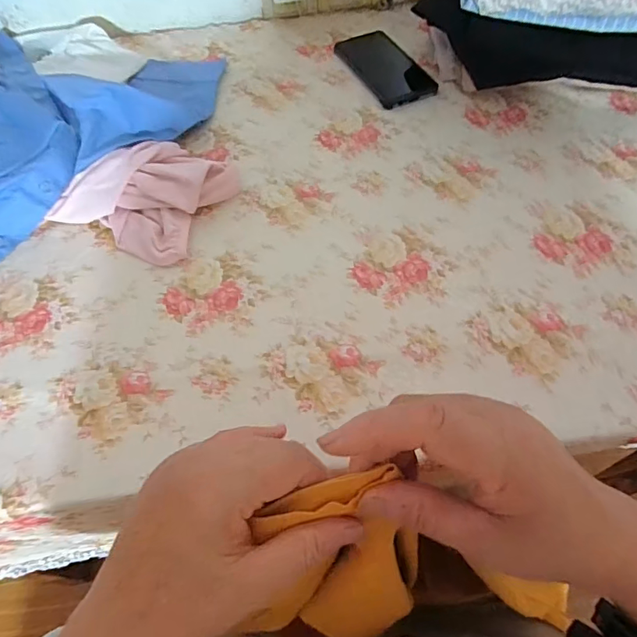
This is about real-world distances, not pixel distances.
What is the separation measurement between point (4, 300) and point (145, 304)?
0.485ft

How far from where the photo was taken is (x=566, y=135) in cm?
55.4

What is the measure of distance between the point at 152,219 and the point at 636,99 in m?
0.61

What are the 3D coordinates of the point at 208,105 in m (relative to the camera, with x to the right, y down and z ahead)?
(-0.142, -0.275, 0.597)

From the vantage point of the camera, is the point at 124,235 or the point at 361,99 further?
the point at 361,99

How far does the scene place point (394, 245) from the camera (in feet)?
1.54

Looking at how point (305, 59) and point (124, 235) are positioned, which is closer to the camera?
point (124, 235)

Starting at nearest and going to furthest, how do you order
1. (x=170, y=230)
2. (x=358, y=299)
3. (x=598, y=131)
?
(x=358, y=299) < (x=170, y=230) < (x=598, y=131)

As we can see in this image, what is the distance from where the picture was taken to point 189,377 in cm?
41.1

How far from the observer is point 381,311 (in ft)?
1.41

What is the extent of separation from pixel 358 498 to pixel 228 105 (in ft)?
1.79

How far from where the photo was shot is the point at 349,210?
19.59 inches

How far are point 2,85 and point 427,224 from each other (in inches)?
20.99

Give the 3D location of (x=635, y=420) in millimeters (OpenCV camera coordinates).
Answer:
(252, 81, 367)

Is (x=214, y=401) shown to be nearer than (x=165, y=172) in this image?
Yes

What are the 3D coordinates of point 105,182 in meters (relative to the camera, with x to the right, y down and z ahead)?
(-0.231, -0.147, 0.501)

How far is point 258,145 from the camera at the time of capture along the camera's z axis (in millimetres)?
566

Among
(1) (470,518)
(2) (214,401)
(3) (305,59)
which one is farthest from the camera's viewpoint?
(3) (305,59)

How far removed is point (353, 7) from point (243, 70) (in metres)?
0.24

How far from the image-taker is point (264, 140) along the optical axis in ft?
1.87

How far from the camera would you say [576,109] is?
58.1cm

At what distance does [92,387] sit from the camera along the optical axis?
1.353ft

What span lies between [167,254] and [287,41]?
0.43m
